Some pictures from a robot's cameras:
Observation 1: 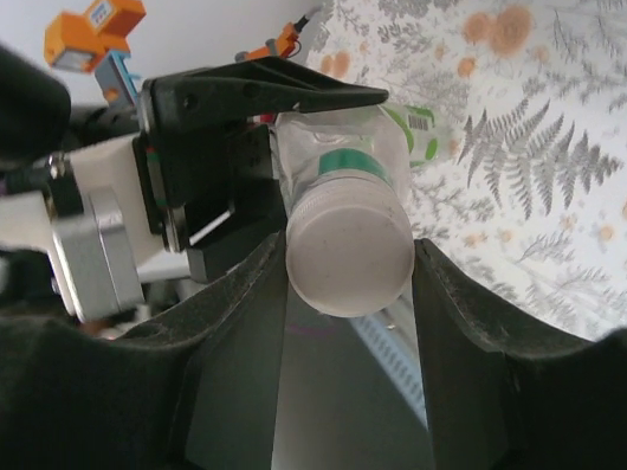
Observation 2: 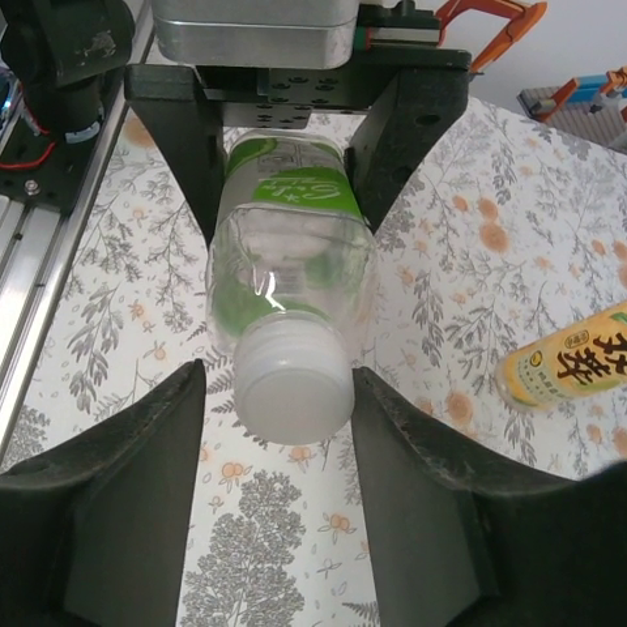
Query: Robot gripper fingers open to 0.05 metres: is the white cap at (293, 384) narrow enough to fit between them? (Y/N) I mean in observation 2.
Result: Y.
